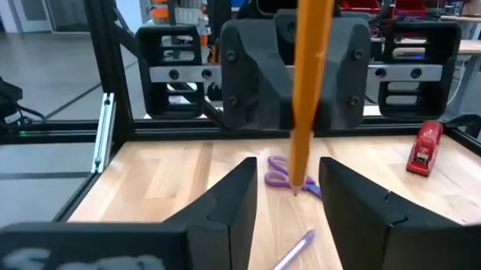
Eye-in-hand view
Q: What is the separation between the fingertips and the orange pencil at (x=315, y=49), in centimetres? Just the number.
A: 5.3
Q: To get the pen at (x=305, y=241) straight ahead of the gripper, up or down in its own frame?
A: down
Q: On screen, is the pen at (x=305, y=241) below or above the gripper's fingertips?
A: below
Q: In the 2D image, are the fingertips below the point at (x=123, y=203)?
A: no
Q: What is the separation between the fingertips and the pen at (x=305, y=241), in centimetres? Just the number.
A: 26.7
